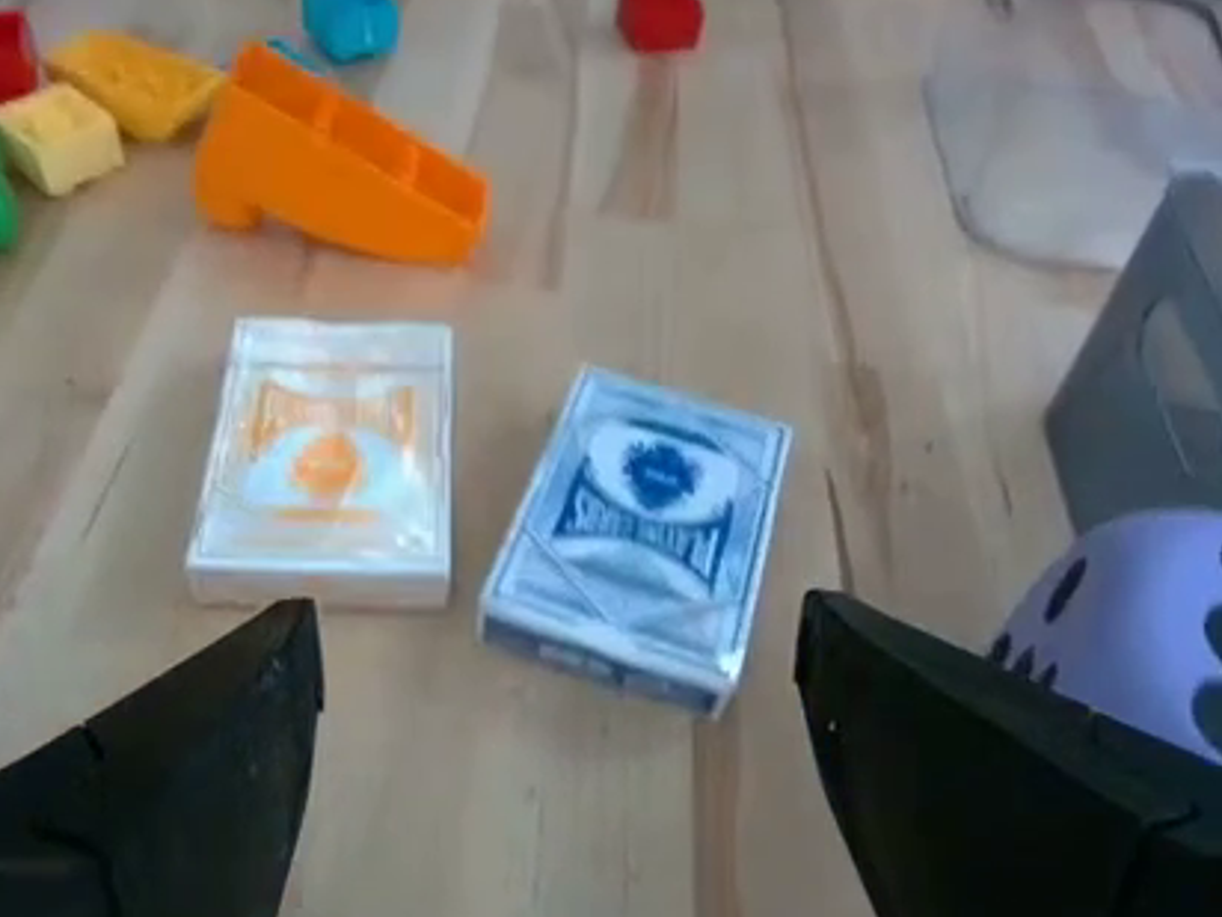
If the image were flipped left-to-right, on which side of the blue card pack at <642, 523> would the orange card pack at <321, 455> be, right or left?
right
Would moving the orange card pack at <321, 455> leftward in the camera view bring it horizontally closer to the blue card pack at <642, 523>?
no
